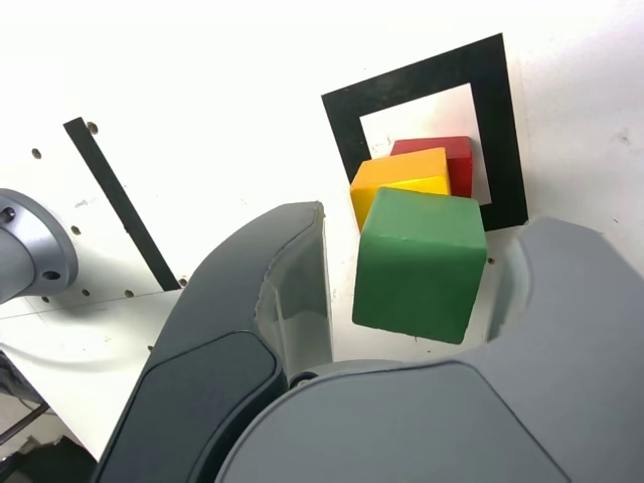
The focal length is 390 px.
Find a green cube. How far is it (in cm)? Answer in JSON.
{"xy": [419, 268], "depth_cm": 12.6}
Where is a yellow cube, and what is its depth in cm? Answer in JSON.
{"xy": [403, 170], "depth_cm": 16.9}
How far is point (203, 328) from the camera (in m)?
0.08
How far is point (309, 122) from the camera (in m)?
0.24
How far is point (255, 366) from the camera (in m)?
0.07
